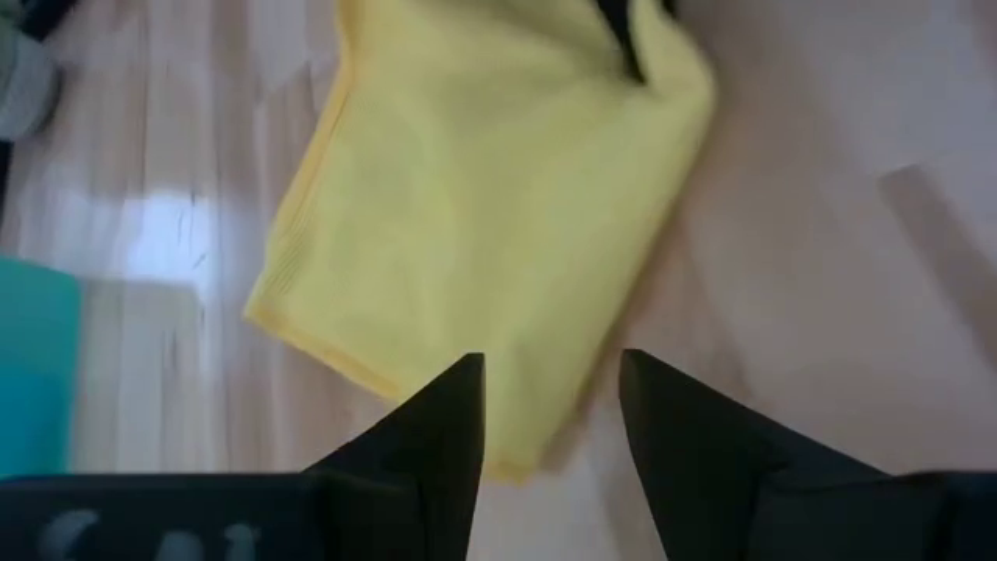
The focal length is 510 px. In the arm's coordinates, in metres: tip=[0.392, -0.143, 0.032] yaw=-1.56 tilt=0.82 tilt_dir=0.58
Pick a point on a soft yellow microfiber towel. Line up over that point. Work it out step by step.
Soft yellow microfiber towel: at (479, 200)
Spot straight below the gripper: (609, 390)
Error right in the image ≈ -0.039 m
Error up in the image ≈ 0.065 m
Image right, in the arm's axes = (cos(yaw), sin(yaw)) = (cos(-1.56), sin(-1.56)) = (0.011, -1.000)
Image up, in the arm's axes = (-sin(yaw), cos(yaw)) = (1.000, 0.011)
Move = error right × image right + error up × image up = -0.039 × (0.011, -1.000) + 0.065 × (1.000, 0.011) = (0.065, 0.040) m
Goal = tip + move = (0.392, -0.143) + (0.065, 0.040) = (0.457, -0.103) m
Length of the move = √(0.065² + 0.040²) = 0.076 m
Lined up to begin with (within 0.02 m)? 0.076 ≥ 0.02, so no
